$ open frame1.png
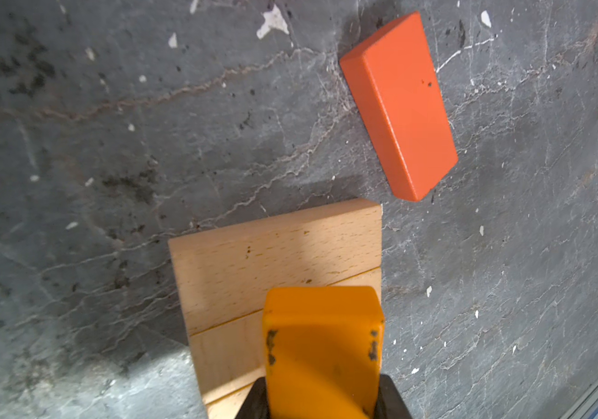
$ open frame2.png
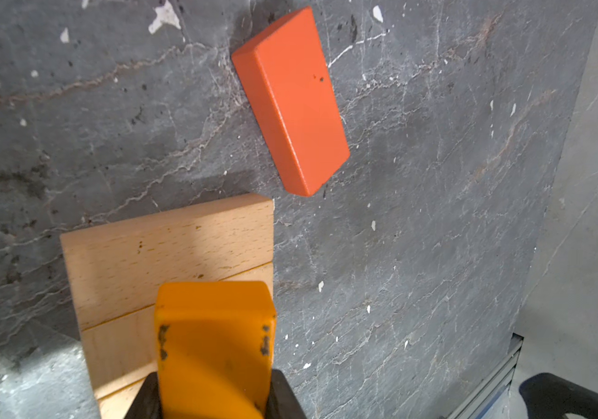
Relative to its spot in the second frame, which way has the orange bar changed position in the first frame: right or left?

Right

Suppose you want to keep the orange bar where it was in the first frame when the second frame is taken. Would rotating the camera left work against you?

No

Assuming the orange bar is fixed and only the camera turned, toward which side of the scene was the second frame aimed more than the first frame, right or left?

Right

